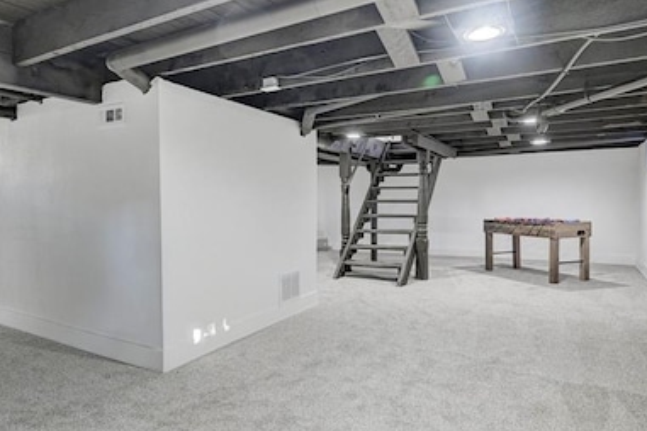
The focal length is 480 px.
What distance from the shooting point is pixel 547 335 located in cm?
407

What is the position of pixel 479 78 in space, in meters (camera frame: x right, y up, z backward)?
(1.04, 0.92, -3.44)

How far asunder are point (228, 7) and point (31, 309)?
313 centimetres

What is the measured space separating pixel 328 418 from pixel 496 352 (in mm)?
1684

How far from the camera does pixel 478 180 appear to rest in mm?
9661

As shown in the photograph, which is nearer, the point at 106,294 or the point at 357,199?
the point at 106,294

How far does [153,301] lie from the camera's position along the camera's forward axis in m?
3.15

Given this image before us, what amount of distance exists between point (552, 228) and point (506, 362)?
3.67 m

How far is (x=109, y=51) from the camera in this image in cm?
302

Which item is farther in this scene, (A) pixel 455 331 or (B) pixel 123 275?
(A) pixel 455 331

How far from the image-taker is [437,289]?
6091 mm

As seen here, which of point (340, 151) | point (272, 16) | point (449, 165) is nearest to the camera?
point (272, 16)

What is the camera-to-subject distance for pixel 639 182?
8.33 m

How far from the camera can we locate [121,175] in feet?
10.8

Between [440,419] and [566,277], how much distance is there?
5326 millimetres

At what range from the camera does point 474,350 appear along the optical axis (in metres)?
3.64

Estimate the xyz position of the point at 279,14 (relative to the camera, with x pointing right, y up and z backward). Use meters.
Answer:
(-0.21, 0.89, -2.18)

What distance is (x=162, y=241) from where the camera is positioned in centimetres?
312

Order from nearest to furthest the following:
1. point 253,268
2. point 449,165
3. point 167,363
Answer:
point 167,363, point 253,268, point 449,165

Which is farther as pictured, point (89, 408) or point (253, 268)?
point (253, 268)

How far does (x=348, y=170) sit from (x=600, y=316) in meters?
3.77

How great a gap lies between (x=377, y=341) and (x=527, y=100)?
2475mm

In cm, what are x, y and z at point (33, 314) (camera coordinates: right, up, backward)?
(-250, -85, -383)
